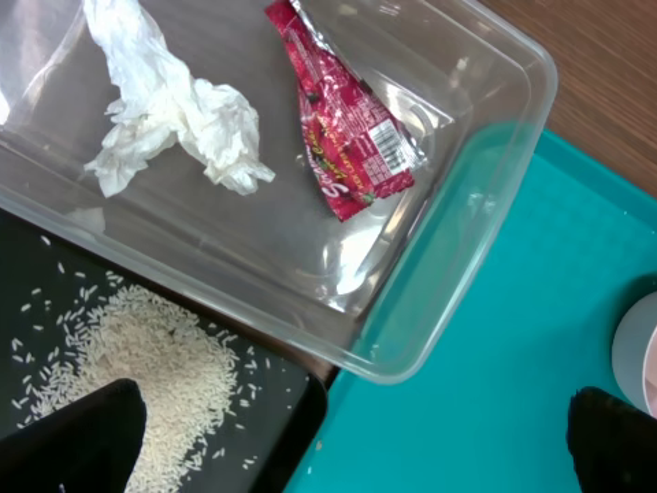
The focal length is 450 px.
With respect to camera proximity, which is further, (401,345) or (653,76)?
(653,76)

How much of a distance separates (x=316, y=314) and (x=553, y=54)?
0.858ft

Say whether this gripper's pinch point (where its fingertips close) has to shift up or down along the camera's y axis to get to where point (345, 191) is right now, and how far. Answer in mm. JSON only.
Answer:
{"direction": "up", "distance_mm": 69}

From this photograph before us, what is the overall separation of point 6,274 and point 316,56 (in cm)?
23.9

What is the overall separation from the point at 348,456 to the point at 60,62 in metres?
0.33

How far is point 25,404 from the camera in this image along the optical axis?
0.30 m

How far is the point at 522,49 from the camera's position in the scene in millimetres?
217

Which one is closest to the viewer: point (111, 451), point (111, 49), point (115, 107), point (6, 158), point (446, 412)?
point (111, 451)

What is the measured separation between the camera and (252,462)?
0.32 m

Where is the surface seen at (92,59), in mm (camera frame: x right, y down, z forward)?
(-150, -119, 292)

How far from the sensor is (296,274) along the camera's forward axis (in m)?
0.31

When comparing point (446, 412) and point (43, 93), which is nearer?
point (43, 93)

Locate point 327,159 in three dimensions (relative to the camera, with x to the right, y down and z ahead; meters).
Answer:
(0.000, -0.055, 0.282)

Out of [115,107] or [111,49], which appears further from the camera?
[115,107]

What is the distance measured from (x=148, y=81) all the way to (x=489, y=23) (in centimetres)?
17.6

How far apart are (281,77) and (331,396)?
224mm

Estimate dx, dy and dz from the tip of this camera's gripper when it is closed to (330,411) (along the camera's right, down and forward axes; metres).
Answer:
(-0.004, 0.084, 0.222)

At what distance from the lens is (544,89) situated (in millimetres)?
215

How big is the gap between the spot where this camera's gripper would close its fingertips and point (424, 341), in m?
0.12

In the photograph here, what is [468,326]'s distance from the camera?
12.70 inches

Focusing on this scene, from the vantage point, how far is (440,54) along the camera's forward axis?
0.937ft

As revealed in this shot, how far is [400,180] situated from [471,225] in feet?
0.26

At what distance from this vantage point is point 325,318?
1.033ft

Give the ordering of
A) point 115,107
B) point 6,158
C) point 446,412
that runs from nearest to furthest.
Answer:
point 115,107, point 6,158, point 446,412

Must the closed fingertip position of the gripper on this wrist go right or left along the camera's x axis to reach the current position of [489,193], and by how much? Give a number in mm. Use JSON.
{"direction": "right", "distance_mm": 75}

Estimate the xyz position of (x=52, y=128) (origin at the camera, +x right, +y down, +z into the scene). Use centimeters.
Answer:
(-17.5, -7.5, 29.3)

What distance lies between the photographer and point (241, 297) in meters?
0.30
